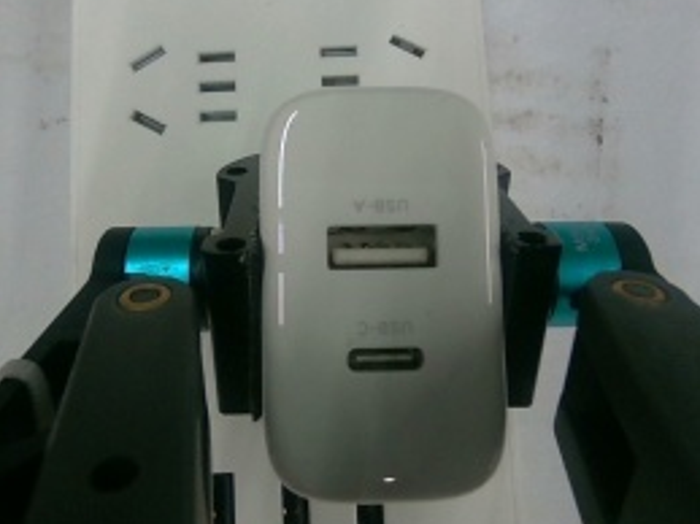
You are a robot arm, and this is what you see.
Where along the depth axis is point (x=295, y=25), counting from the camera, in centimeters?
11.9 centimeters
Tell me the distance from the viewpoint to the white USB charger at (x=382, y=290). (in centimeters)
8.4 centimeters
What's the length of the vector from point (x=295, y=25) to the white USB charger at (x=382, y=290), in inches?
2.6 inches
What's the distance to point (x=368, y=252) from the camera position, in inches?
3.3 inches
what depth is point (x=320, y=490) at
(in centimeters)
8.4 centimeters
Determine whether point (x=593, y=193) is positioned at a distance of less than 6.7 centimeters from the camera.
nope
